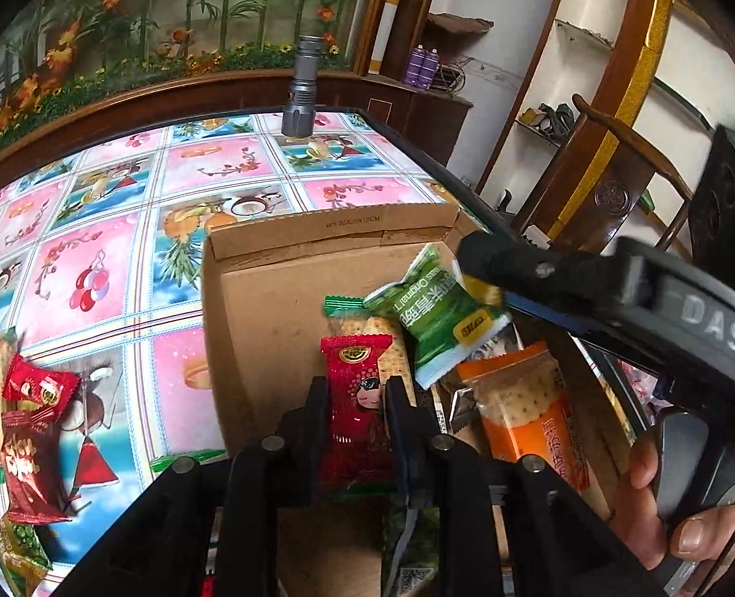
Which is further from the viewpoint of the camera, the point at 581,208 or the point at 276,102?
the point at 276,102

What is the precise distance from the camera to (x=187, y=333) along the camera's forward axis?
157 mm

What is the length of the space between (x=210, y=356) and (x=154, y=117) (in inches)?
45.70

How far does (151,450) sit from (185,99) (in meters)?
1.17

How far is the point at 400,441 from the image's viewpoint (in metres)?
0.08

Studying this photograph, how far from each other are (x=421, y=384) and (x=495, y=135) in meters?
1.55

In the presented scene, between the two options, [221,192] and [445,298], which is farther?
[221,192]

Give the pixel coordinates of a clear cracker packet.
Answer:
[379, 339]

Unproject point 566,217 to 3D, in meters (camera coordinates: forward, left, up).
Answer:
(1.006, -0.821, 0.338)

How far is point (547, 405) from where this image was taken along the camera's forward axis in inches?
5.12

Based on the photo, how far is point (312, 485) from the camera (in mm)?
67

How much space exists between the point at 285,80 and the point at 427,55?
0.64 m

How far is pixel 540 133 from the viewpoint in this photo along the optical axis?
90.3 cm

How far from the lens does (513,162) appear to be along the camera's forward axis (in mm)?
1124

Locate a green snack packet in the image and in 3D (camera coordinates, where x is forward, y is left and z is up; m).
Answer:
(437,315), at (0.145, -0.035, -0.008)

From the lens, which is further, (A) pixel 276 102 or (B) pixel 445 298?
(A) pixel 276 102

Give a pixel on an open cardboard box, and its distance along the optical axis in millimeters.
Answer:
(262, 315), 176 millimeters

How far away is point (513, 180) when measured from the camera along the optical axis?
1210 mm

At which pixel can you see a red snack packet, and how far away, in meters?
(357,407), 0.116 meters

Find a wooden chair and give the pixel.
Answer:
(617, 183)

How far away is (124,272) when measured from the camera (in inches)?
6.68

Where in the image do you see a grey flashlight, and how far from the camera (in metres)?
[302,91], 0.327 metres

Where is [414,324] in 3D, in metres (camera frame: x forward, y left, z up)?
(0.149, -0.023, -0.013)
